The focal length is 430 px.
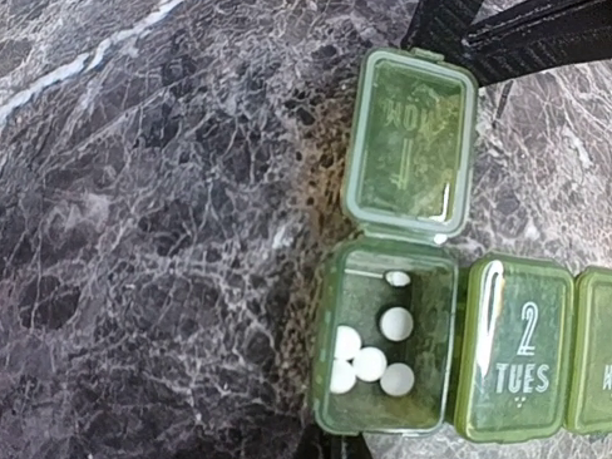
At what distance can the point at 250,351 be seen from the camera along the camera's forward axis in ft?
0.335

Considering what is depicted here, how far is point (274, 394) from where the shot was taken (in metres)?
0.100

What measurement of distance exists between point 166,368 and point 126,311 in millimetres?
17

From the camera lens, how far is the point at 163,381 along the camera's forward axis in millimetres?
99

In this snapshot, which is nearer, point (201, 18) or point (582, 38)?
point (582, 38)

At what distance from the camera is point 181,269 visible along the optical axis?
0.105m

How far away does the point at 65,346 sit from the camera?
3.86 inches

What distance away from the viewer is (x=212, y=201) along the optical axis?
0.357 ft

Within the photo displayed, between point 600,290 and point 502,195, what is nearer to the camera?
point 600,290

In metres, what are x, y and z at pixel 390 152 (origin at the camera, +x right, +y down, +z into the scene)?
(0.018, -0.017, 0.091)

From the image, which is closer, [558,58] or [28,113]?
[558,58]

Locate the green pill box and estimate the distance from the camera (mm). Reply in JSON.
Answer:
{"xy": [484, 348], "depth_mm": 82}

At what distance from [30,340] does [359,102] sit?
0.104 metres

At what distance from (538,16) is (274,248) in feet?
0.287

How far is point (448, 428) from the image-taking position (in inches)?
3.98

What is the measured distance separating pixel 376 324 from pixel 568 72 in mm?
117

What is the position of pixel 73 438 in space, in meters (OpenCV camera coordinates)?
(-0.061, 0.055, 0.093)

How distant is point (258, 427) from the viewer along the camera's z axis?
0.098 meters

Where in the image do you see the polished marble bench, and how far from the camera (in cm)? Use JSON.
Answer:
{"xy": [121, 222], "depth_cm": 10.6}
